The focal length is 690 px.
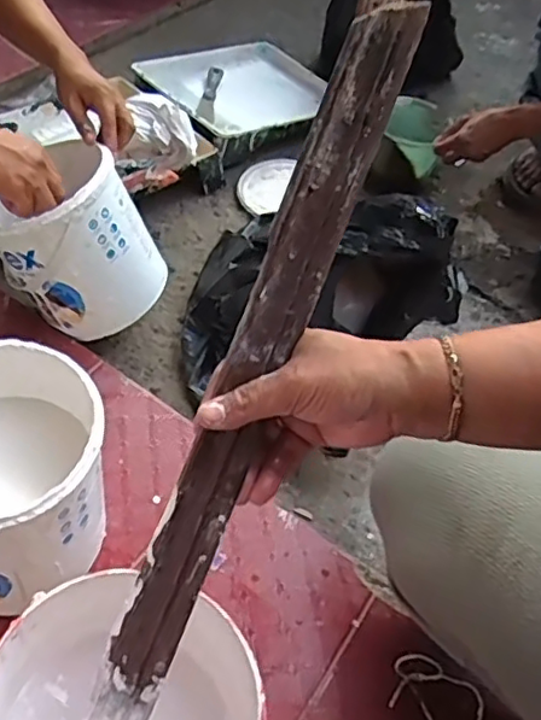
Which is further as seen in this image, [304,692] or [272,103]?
[272,103]

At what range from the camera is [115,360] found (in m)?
0.863

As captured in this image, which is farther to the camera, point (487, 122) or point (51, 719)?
point (487, 122)

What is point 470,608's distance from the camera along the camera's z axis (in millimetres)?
526

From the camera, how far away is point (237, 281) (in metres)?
0.848

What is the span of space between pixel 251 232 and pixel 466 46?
793 mm

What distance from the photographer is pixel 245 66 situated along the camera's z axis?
1285mm

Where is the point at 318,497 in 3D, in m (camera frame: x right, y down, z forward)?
(0.052, 0.152, 0.806)

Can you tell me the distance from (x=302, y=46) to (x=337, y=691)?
1292 mm

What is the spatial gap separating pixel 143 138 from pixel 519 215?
673 millimetres

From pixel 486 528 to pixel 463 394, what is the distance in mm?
172

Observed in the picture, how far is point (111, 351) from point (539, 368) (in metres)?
0.586

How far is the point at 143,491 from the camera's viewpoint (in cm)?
73.8

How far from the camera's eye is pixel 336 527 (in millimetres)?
789

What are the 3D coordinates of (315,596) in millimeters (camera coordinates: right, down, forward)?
(42, 227, 705)

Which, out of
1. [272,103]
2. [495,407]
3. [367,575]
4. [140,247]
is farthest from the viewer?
[272,103]

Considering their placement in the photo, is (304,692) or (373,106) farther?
(304,692)

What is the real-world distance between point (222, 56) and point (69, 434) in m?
0.914

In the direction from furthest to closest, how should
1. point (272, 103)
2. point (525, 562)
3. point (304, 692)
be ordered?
point (272, 103) → point (304, 692) → point (525, 562)

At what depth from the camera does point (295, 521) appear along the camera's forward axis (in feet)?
2.451

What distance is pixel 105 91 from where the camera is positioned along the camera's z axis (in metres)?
0.794

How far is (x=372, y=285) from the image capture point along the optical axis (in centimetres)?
87.4

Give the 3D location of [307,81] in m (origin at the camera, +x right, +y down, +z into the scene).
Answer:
(0.073, -0.547, 1.318)
